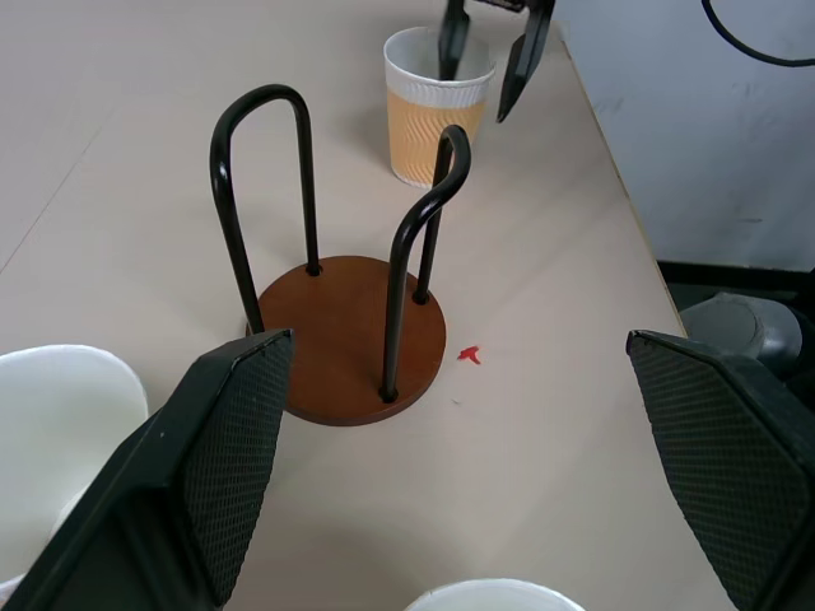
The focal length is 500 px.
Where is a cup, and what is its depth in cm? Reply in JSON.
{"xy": [425, 105], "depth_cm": 29.8}
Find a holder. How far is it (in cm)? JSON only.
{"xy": [349, 312], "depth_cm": 27.7}
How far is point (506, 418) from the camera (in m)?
0.25
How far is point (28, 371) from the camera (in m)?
0.16
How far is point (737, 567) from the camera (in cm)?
7.0
